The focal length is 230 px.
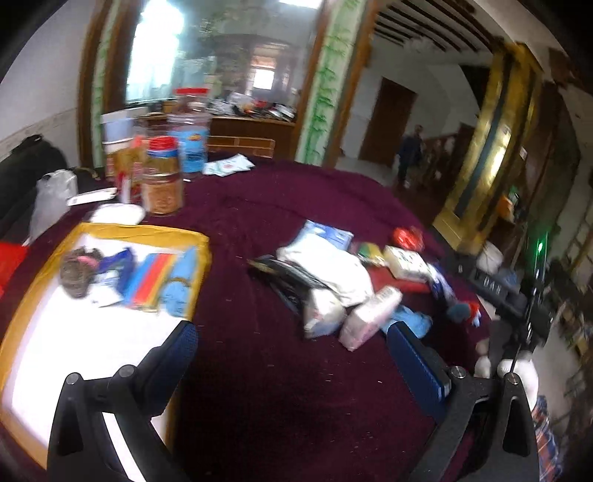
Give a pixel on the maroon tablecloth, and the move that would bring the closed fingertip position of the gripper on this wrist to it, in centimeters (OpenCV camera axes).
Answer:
[259, 371], offset (-3.1, 7.7, 6.8)

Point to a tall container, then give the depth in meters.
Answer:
(189, 130), 0.413 meters

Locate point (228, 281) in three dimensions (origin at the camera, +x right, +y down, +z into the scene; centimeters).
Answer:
(-8.2, 3.3, 28.0)

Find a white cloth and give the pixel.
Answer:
(334, 271)

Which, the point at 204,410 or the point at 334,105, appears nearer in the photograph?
the point at 204,410

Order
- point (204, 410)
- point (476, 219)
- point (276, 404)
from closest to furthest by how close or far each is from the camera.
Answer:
point (204, 410), point (276, 404), point (476, 219)

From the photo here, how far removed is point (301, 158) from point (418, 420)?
1.46 meters

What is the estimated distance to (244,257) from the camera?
0.32 m

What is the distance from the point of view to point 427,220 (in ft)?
7.56

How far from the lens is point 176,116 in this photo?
387 mm

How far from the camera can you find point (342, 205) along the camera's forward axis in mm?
539

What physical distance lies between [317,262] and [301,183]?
0.39 metres

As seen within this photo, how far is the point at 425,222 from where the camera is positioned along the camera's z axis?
7.493 ft

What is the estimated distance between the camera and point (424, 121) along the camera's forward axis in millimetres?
3687

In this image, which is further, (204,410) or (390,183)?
(390,183)

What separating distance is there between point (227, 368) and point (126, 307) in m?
0.14

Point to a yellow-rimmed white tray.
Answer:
(56, 326)

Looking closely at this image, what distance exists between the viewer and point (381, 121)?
3.84 m

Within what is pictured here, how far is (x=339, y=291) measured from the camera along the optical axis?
26.2cm

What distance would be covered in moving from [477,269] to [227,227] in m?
0.36

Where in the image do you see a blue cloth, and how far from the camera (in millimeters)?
(180, 293), 218 millimeters

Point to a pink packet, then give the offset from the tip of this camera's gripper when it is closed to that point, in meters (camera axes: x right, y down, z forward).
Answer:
[371, 315], offset (0.078, 0.025, 0.081)

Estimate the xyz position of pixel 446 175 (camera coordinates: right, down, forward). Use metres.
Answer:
(2.332, -1.214, 2.721)
